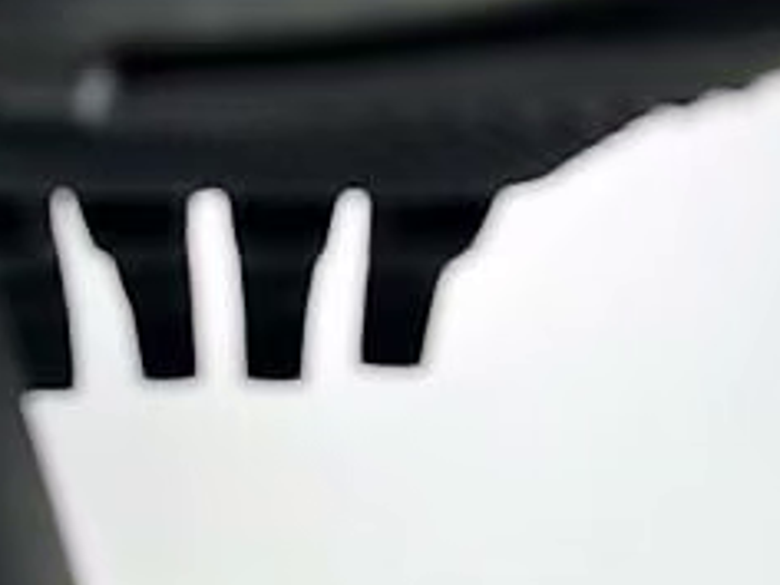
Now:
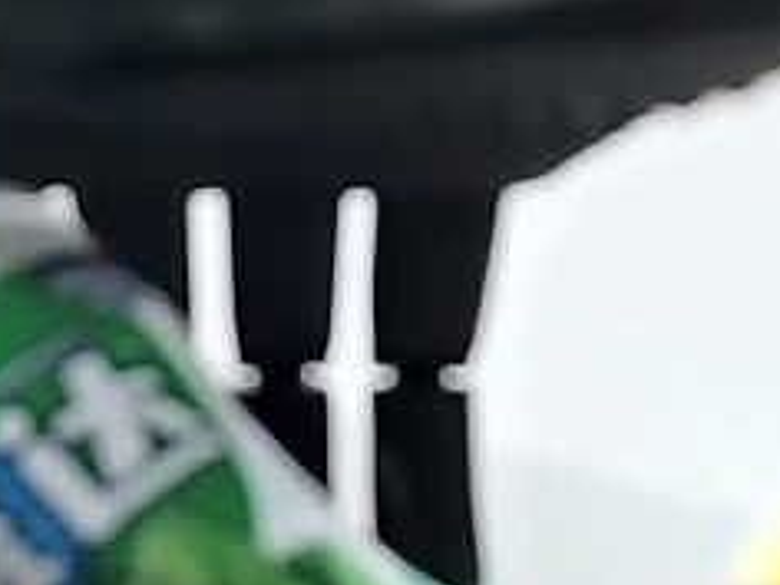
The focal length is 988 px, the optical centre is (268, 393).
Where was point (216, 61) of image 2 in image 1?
on the gripper
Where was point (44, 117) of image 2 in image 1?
on the gripper
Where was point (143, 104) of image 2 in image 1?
on the gripper
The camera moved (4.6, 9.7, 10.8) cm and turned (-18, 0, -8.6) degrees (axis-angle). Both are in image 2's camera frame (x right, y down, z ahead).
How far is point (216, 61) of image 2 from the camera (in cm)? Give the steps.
Match in image 1: it moves with the camera, so can't triangulate
Estimated depth ≈ 6.5 cm
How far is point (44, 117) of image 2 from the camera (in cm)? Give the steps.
Match in image 1: it moves with the camera, so can't triangulate
Estimated depth ≈ 7.2 cm
